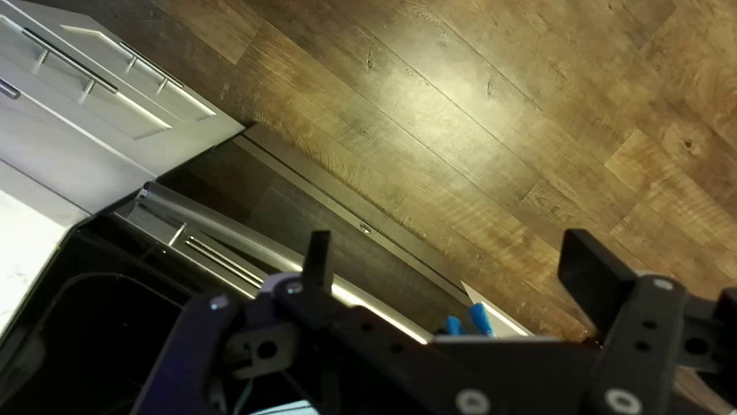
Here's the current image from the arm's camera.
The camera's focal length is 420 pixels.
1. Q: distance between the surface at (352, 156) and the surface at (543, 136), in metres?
0.624
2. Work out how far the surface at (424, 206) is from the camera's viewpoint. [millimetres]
1426
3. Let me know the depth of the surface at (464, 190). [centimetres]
141.7
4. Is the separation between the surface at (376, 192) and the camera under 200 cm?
yes
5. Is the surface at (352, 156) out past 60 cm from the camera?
yes
